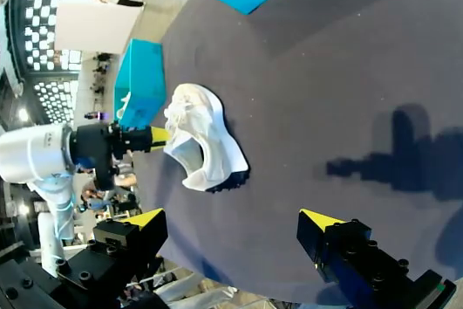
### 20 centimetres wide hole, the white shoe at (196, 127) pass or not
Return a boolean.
true

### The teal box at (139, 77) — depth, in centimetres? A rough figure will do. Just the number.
56

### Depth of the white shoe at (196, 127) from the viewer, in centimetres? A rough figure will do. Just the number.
35

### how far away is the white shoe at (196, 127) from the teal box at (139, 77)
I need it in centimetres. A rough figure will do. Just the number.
39

